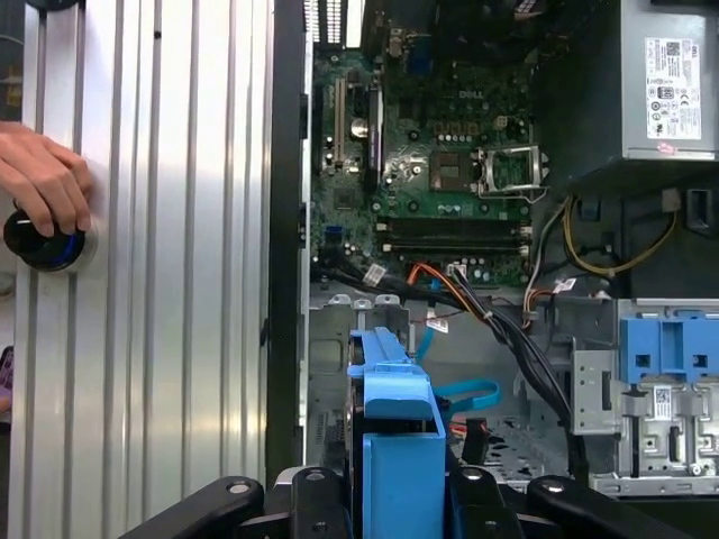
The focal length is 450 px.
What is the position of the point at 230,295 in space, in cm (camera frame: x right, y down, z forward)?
(-13.3, 2.2, 47.0)

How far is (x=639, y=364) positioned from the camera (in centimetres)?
32.0

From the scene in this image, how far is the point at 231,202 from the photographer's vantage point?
0.473m

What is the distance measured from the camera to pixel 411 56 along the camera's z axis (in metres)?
0.455

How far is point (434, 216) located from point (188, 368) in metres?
0.303

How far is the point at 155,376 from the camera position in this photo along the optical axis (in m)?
0.462

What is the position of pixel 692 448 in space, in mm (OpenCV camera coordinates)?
(246, 127, 322)

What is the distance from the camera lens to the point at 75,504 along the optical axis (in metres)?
0.453

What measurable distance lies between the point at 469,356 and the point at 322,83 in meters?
0.327

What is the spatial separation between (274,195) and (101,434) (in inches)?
13.41

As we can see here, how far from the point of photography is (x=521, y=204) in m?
0.469

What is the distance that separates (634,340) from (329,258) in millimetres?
249

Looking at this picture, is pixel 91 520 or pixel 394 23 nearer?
pixel 394 23

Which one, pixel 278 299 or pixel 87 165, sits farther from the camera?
pixel 87 165

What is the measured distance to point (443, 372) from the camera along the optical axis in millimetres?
478

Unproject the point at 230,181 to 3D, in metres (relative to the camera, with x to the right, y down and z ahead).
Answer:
(-0.134, -0.099, 0.475)

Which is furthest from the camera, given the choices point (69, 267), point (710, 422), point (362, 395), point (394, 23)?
point (69, 267)

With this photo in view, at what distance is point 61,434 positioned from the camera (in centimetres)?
45.4

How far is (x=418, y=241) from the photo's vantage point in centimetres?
45.0

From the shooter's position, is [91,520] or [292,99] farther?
[91,520]

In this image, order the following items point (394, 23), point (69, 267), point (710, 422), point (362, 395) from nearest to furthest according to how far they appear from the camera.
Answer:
point (362, 395), point (710, 422), point (394, 23), point (69, 267)

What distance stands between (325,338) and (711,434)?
13.04 inches

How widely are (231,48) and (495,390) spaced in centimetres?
43.5
